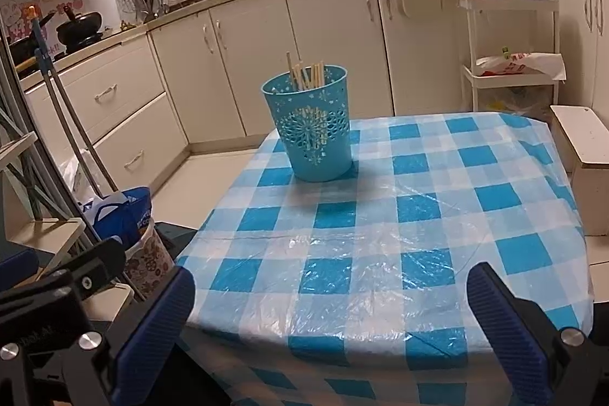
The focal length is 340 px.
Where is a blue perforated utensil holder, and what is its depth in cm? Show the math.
Position in the image: (312, 119)
Endpoints: (278, 131), (349, 119)
Apparent size = √((349 − 278)² + (131 − 119)²) = 72 px
Real size ≈ 10.9 cm
Depth = focal length × real size ÷ apparent size = 340 × 10.9 ÷ 72 = 51.5 cm
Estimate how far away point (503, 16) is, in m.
1.108
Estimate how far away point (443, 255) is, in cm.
36.0
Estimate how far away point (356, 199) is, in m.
0.484
